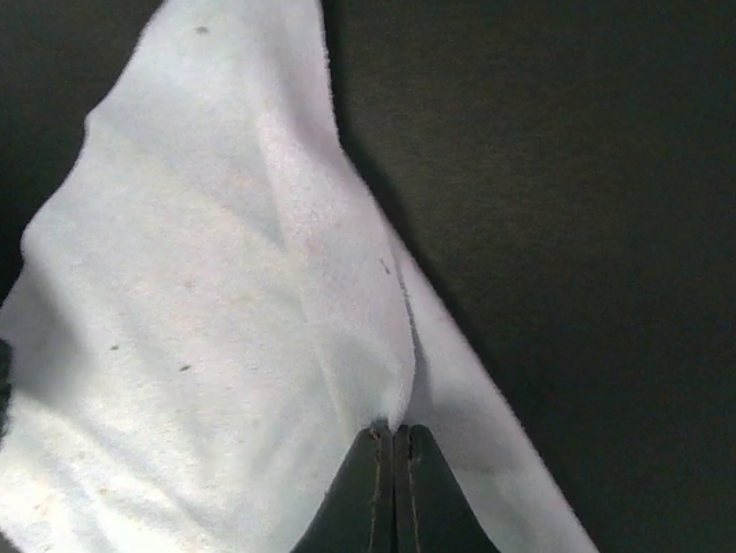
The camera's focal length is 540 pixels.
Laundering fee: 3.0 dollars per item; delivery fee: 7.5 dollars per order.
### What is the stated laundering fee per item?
The laundering fee is 3.0 dollars per item.

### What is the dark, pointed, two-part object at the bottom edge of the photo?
It appears to be the pair of jaws of a gripper.

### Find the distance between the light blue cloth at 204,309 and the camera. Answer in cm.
10.1

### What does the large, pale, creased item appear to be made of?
It appears to be made of soft fabric.

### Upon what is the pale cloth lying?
On a dark surface.

